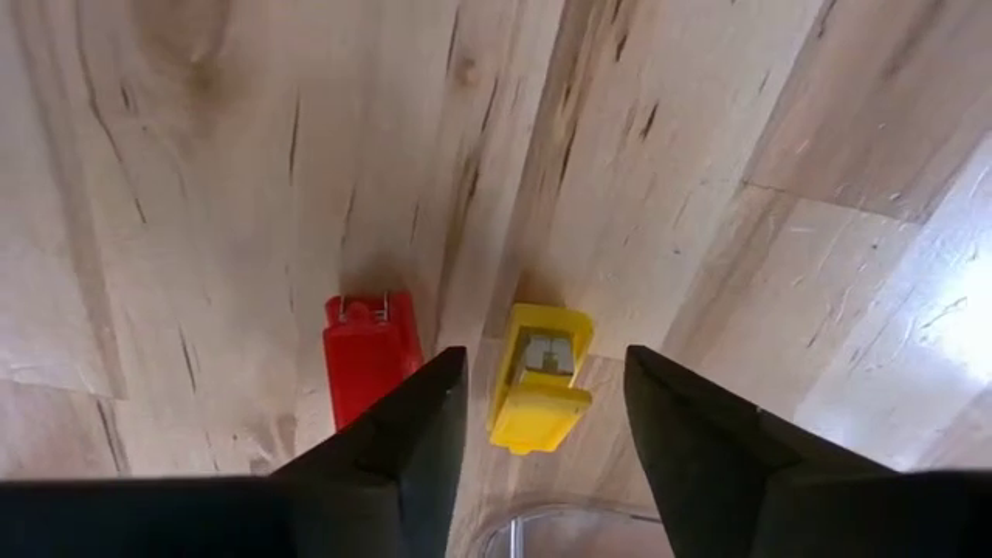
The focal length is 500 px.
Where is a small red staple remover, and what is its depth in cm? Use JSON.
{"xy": [374, 354], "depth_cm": 10.1}
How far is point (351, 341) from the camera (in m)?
0.101
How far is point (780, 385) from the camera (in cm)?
12.6
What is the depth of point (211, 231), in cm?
10.3
